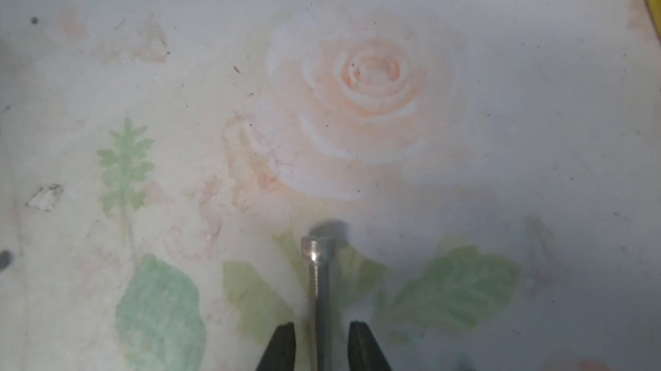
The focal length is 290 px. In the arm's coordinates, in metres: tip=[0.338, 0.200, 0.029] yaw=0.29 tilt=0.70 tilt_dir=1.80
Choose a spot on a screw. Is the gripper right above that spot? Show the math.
Screw: at (316, 245)
Spot straight below the gripper: (314, 322)
Gap right in the image ≈ 0.001 m
Gap up in the image ≈ 0.027 m
Image right, in the arm's axes = (cos(yaw), sin(yaw)) = (cos(0.29), sin(0.29)) = (0.958, 0.286)
Image up, in the arm's axes = (-sin(yaw), cos(yaw)) = (-0.286, 0.958)
Move = gap right * image right + gap up * image up = 0.001 * (0.958, 0.286) + 0.027 * (-0.286, 0.958) = (-0.007, 0.026) m
New position = tip + move = (0.338, 0.200) + (-0.007, 0.026) = (0.331, 0.226) m
Distance to move = sqrt((-0.007)^2 + 0.026^2) = 0.027 m
Lined up (within 0.02 m)? 0.027 >= 0.02, so no
